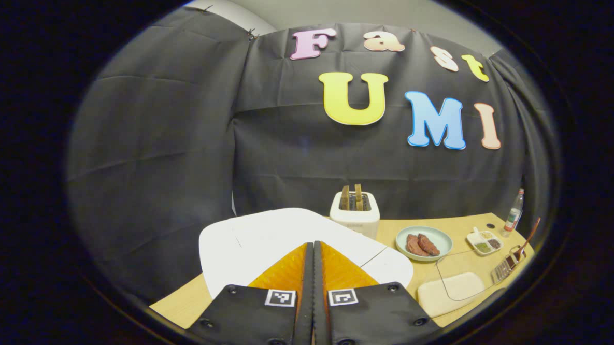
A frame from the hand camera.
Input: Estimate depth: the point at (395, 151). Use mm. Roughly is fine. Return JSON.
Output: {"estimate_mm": 671}
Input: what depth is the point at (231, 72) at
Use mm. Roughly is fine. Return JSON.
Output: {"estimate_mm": 819}
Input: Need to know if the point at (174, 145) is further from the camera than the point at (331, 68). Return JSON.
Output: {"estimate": false}
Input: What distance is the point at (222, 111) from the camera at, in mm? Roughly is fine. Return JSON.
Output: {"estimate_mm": 833}
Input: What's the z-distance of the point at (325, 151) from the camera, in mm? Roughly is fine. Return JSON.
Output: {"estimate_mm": 772}
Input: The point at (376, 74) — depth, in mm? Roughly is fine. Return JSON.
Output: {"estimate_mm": 658}
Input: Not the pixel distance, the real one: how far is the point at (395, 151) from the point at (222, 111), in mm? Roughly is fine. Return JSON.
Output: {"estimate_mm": 966}
